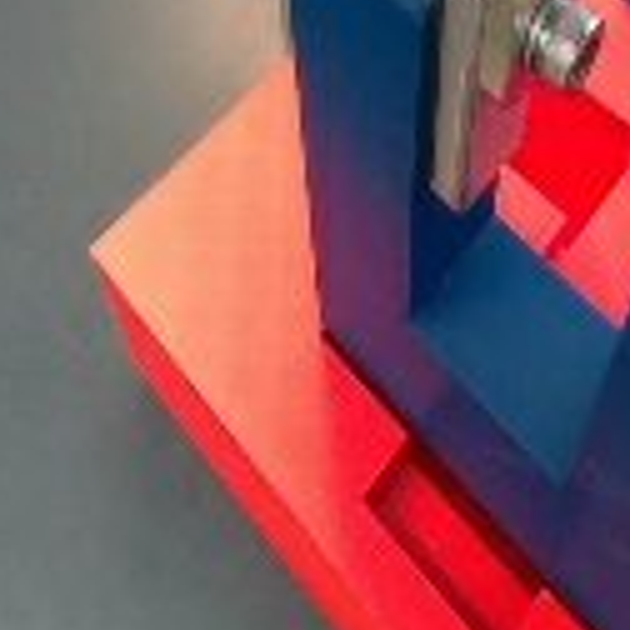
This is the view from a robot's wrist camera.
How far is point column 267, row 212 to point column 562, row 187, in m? They're about 0.110 m apart.
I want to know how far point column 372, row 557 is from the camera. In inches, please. I'd say 7.2 in.
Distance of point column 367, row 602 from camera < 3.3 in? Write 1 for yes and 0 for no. 0
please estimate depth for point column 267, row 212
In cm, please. It's roughly 22.3 cm from the lens.
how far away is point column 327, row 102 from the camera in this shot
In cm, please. It's about 14.9 cm away.
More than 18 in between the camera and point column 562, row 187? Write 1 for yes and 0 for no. 0
